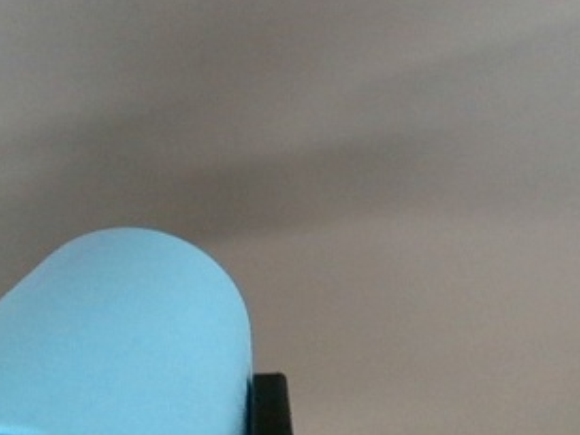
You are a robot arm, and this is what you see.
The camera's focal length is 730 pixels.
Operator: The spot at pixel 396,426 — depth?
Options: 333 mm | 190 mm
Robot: 333 mm
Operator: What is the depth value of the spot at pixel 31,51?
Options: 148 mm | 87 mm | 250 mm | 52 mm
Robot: 250 mm
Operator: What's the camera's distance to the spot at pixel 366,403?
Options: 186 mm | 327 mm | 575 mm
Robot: 327 mm
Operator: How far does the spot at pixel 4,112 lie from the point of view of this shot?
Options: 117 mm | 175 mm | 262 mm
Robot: 262 mm
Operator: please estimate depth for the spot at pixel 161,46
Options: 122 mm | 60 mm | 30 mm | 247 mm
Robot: 247 mm
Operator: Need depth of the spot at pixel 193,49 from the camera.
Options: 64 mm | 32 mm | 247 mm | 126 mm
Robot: 247 mm
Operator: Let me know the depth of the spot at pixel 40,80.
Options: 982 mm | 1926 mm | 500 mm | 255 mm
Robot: 255 mm
